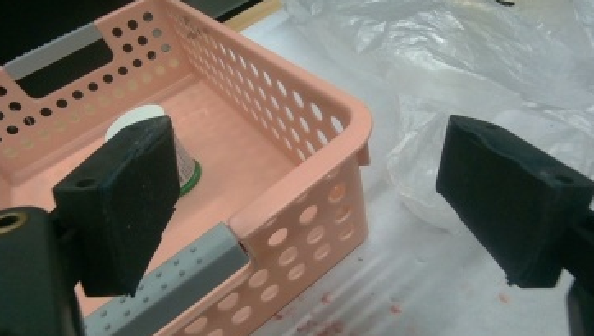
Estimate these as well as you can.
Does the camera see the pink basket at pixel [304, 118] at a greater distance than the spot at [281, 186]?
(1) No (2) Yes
2
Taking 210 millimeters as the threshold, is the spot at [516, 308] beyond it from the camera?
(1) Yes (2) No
2
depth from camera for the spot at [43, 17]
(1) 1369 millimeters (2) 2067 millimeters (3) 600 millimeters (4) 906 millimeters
1
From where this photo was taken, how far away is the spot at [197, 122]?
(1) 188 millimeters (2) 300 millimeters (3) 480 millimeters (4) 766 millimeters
2
